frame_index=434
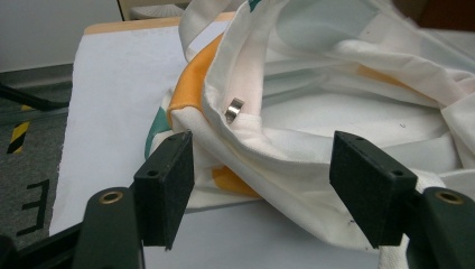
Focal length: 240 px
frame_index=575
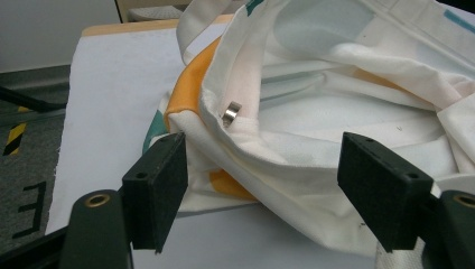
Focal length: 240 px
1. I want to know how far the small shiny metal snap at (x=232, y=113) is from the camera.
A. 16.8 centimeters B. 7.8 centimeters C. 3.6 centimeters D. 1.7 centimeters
A. 16.8 centimeters
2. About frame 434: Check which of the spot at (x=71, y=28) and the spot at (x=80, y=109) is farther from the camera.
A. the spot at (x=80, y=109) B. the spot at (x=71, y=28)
B. the spot at (x=71, y=28)
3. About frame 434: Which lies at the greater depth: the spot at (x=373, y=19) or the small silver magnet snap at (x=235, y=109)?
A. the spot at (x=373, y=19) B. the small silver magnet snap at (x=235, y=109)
A. the spot at (x=373, y=19)
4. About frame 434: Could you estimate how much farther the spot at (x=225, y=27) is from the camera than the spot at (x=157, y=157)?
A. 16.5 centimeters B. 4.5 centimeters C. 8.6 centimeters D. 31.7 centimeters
D. 31.7 centimeters
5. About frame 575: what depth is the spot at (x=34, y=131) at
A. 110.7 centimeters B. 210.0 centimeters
A. 110.7 centimeters
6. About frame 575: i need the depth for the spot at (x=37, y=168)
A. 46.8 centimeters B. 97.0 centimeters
B. 97.0 centimeters
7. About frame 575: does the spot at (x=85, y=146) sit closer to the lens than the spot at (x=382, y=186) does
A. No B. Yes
A. No
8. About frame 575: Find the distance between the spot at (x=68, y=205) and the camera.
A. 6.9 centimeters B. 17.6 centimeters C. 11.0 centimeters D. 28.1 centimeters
B. 17.6 centimeters
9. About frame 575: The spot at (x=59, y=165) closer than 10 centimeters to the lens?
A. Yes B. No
B. No
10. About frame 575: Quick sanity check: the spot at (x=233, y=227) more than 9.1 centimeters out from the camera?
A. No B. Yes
B. Yes
